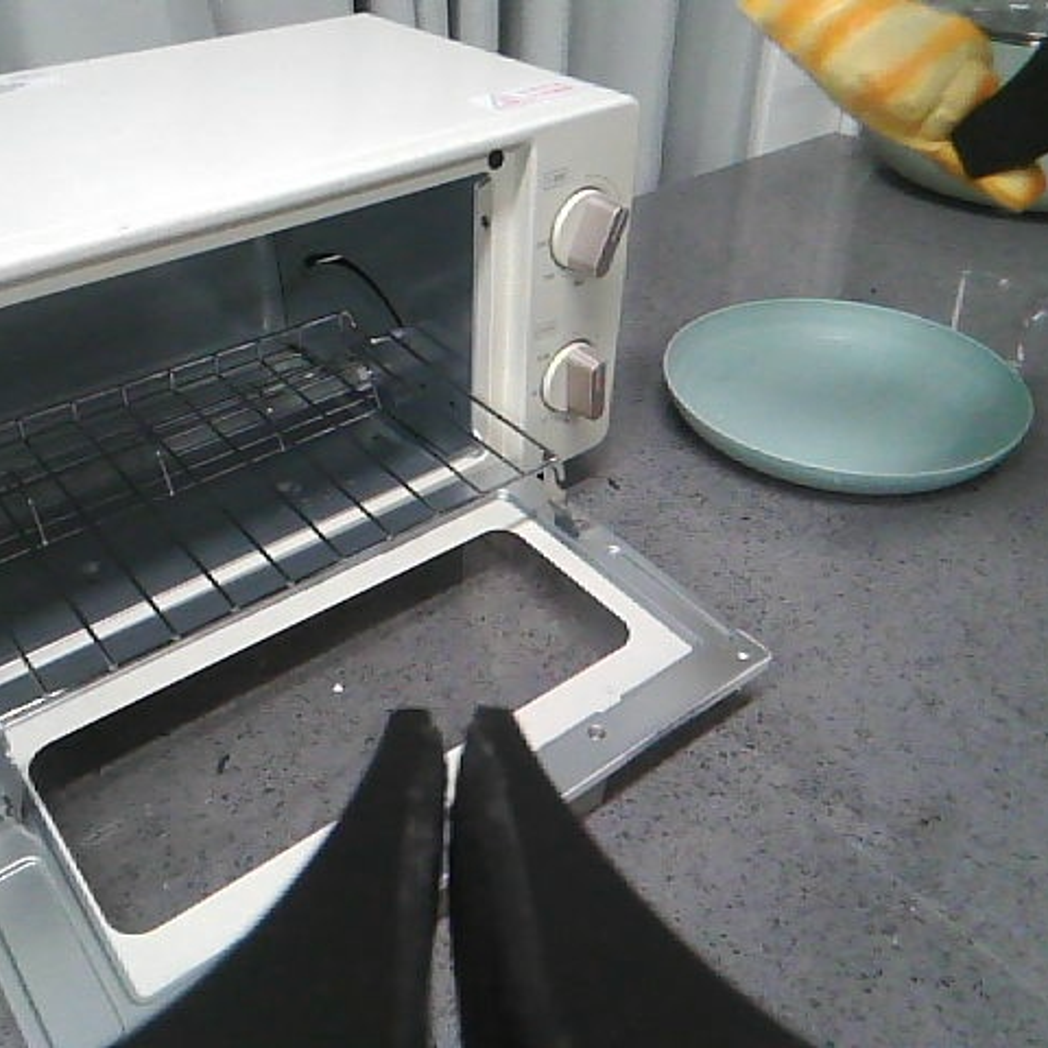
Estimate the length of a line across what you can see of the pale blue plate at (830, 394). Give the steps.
True size ≈ 19.7 cm
Opposite edges: (667, 376), (1031, 417)
Size in pixels = √((1031 - 667)² + (417 - 376)²) = 366 px
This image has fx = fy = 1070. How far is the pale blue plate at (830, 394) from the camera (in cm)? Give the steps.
Distance = focal length × true size / size in pixels = 1070 × 19.7 / 366 = 57.6 cm
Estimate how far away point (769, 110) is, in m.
0.985
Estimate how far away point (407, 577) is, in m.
0.506
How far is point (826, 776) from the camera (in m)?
0.416
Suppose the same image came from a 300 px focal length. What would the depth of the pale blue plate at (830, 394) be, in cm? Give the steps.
Distance = focal length × true size / size in pixels = 300 × 19.7 / 366 = 16.1 cm
